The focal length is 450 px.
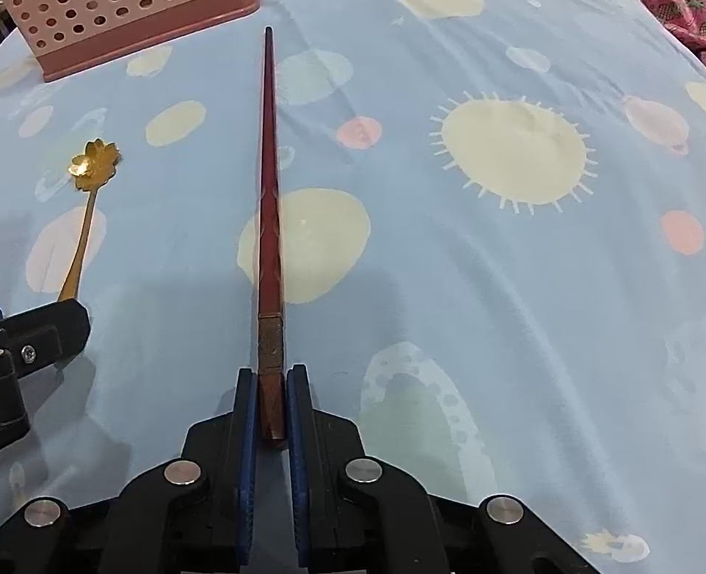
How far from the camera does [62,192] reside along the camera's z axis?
7.46 inches

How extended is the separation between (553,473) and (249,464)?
0.257 feet

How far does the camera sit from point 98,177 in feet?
0.612

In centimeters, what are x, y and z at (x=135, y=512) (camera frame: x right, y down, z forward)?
(-3.4, 3.8, 6.2)

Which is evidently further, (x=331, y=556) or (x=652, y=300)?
(x=652, y=300)

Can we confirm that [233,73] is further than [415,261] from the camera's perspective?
Yes

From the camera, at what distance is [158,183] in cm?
18.0

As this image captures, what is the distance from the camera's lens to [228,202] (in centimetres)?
16.9

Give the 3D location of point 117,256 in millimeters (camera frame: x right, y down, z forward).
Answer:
(-91, -12, 160)

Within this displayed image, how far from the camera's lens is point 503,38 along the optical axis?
0.700 ft

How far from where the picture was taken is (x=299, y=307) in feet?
0.460

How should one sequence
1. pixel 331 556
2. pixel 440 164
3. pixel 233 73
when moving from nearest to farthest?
pixel 331 556
pixel 440 164
pixel 233 73

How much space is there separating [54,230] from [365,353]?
0.153m

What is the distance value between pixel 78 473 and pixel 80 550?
0.230 feet

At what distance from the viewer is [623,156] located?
0.161 metres

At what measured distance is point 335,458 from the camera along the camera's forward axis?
87mm

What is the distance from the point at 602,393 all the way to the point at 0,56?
0.590 metres

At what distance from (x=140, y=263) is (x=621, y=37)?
0.295 metres

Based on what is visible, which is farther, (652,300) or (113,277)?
(113,277)

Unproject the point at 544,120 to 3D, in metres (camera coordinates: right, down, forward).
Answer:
(0.086, -0.070, 0.175)

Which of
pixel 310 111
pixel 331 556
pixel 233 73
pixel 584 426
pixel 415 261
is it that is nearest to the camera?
pixel 331 556

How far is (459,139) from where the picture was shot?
0.173m

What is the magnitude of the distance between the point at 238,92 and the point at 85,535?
0.208 m
